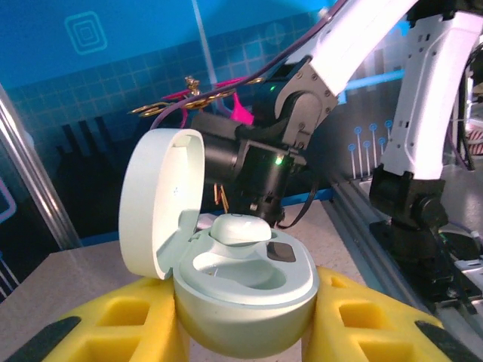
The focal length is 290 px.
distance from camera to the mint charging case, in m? 0.066
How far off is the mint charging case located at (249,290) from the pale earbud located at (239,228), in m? 0.025
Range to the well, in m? 0.079
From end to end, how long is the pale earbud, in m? 0.019
